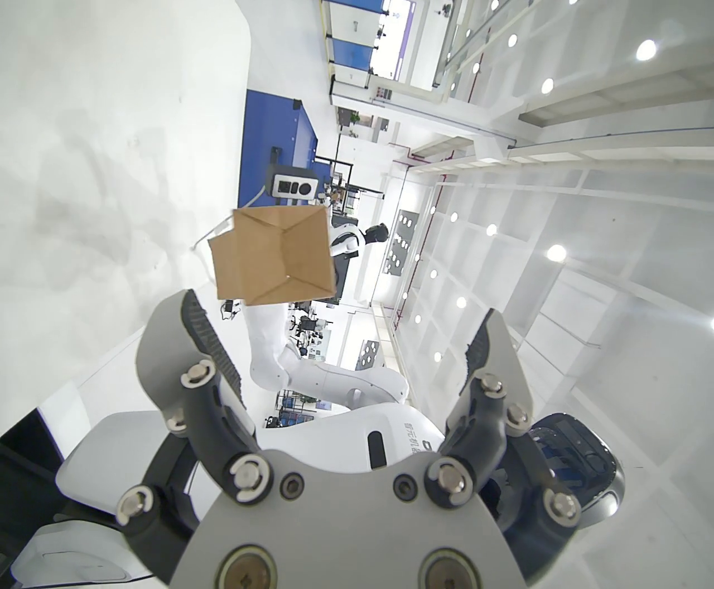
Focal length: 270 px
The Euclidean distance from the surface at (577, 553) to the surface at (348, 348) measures 19.9 ft.
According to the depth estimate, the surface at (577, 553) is 10.2 ft from the camera.
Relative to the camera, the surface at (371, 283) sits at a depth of 26.2 ft.
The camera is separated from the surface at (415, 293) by 26.5 ft.
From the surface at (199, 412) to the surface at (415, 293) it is 27.2 ft.
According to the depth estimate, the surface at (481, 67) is 18.7 ft from the camera.
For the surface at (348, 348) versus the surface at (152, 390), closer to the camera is the surface at (152, 390).
